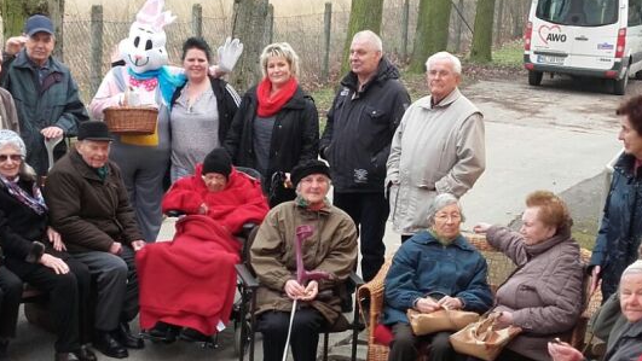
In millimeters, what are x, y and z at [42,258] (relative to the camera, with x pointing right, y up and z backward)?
(-1615, -456, -6669)

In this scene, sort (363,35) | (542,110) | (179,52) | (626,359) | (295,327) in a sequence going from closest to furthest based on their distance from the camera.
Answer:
(626,359) → (295,327) → (363,35) → (179,52) → (542,110)

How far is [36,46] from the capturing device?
776 cm

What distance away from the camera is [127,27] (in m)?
14.5

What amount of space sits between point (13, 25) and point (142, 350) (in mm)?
3693

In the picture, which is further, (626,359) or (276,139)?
(276,139)

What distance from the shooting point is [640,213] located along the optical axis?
18.3 feet

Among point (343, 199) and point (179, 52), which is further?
point (179, 52)

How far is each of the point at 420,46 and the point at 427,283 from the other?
1639 centimetres

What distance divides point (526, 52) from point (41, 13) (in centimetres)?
1476

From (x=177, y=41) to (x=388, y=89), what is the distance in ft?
29.9

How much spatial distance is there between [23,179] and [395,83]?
7.92 feet

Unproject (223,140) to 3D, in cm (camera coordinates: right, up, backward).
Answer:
(-68, 28, -799)

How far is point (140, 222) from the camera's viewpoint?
8051mm

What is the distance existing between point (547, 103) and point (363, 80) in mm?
13825

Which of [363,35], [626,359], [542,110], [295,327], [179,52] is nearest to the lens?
[626,359]

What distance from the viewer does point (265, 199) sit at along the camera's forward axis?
7.38m

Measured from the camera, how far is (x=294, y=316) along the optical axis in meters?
6.21

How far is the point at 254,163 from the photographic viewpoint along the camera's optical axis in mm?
7782

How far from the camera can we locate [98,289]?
688 cm

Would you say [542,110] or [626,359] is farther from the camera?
[542,110]

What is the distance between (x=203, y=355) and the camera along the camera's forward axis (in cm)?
715

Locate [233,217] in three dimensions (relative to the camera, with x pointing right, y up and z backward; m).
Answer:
(-0.54, -0.23, -7.13)
